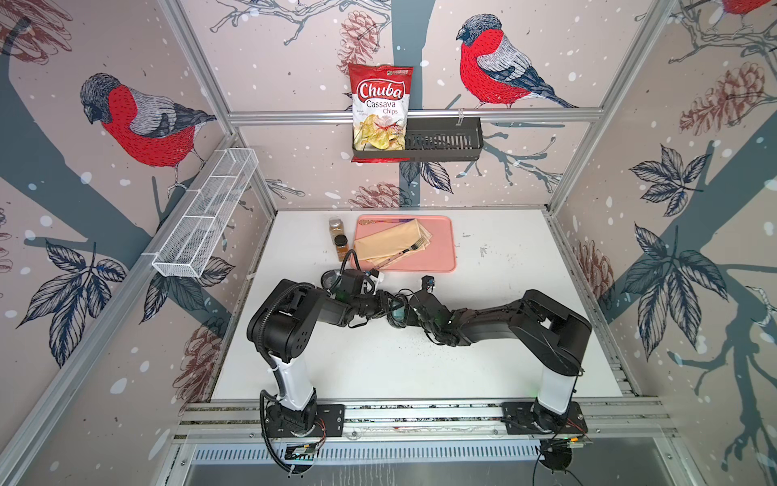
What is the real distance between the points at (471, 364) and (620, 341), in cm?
48.4
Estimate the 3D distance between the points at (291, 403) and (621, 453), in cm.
79.0
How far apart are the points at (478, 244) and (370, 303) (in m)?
0.49
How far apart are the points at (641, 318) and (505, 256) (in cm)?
41.3
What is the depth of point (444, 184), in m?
1.20
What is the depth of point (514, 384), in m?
0.81
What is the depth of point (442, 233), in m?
1.14
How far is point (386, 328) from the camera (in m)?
0.91
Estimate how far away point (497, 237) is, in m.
1.14
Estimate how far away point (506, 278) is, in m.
1.03
